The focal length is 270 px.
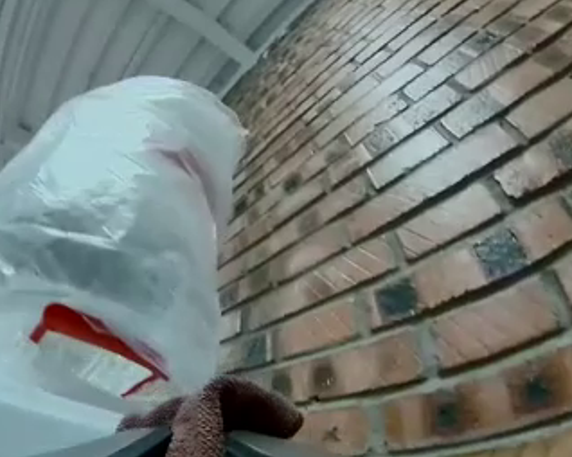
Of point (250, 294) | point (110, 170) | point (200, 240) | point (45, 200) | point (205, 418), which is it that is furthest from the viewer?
point (250, 294)

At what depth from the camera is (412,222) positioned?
334mm

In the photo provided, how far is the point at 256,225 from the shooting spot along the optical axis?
1.825 ft

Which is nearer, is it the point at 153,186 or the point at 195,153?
the point at 153,186

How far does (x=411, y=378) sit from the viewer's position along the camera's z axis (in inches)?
9.23

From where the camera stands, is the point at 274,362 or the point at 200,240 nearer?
the point at 200,240

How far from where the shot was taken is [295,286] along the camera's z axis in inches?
15.61

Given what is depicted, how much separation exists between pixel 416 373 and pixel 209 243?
22.2cm

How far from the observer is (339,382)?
0.272m

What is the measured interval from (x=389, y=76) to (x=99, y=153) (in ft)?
1.728

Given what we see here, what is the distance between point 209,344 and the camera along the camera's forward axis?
17.4 cm

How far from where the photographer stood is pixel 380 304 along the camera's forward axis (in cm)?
30.1

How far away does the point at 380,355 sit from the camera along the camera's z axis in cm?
26.6

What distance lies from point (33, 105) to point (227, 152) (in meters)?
2.462

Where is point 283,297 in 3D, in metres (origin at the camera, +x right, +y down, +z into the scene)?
(-0.001, 0.100, 0.398)

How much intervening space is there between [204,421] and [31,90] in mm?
2672

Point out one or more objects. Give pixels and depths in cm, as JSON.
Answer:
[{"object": "bottle", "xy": [112, 238], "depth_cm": 13.7}]

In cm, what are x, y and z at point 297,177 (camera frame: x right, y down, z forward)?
(2.4, -9.8, 55.3)
